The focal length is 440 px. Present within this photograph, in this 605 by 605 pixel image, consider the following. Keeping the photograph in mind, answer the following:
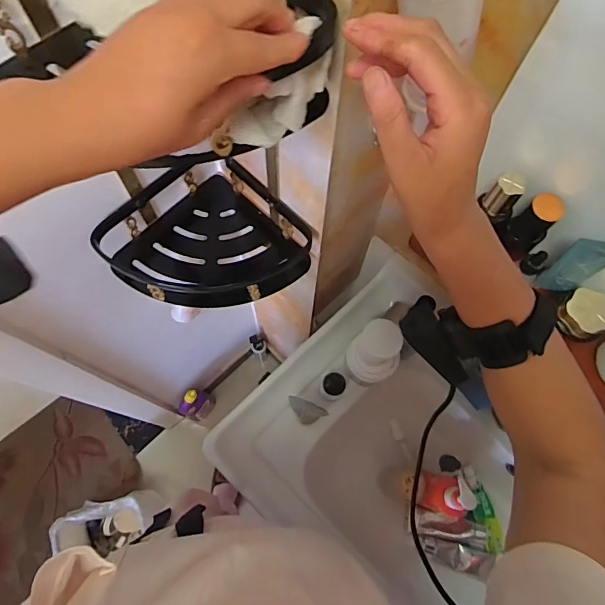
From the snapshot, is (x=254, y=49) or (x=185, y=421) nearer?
(x=254, y=49)

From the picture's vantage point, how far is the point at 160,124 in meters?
0.226

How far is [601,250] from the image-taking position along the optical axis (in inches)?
16.61

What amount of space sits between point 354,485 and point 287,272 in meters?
0.464

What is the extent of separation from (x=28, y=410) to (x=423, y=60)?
157.2cm

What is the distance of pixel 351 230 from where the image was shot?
67.7 cm

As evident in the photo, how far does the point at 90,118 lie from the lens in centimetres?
21.7

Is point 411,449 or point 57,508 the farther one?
point 57,508

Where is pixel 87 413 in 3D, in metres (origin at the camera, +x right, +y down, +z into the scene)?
(-0.693, 0.359, 1.423)

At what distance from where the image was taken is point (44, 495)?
132.5 centimetres

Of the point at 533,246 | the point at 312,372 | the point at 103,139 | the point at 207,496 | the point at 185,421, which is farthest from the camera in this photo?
the point at 185,421

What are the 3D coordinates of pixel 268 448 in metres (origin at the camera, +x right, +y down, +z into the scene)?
(-0.055, 0.237, 0.714)

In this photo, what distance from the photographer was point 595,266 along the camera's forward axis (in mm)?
454

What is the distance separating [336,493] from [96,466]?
910 mm

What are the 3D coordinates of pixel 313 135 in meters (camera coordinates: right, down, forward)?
(0.010, -0.161, 0.425)

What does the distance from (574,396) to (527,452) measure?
0.211 feet

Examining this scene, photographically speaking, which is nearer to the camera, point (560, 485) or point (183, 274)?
point (560, 485)

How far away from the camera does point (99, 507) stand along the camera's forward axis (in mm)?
1108

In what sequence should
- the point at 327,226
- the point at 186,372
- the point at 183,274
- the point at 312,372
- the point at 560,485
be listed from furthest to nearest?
the point at 186,372 → the point at 312,372 → the point at 183,274 → the point at 327,226 → the point at 560,485

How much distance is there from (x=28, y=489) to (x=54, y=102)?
1475 mm

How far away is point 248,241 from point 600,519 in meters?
0.507

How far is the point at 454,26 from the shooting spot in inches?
12.21

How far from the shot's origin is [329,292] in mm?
867
